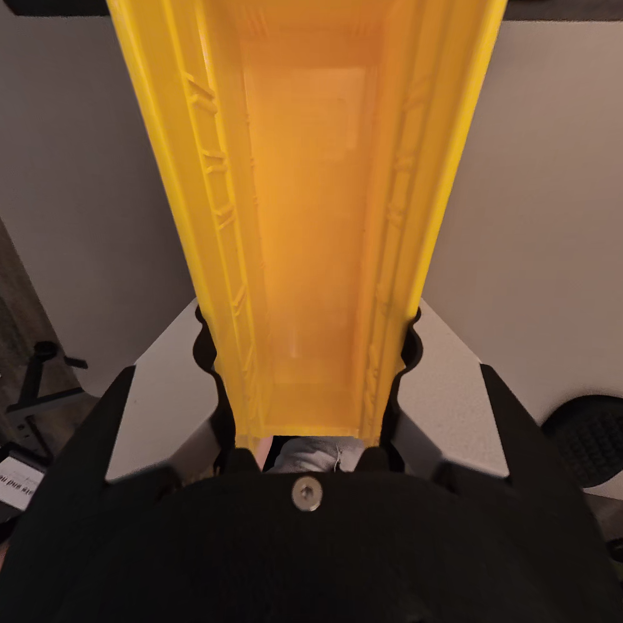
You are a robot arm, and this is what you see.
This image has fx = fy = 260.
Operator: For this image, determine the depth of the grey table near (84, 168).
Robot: 33.1cm
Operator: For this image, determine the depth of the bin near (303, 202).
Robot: 18.7cm
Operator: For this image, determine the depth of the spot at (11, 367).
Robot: 178.2cm
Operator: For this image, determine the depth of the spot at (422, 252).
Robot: 10.3cm
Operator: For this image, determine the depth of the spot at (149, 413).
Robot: 7.0cm
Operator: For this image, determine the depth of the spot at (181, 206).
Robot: 9.7cm
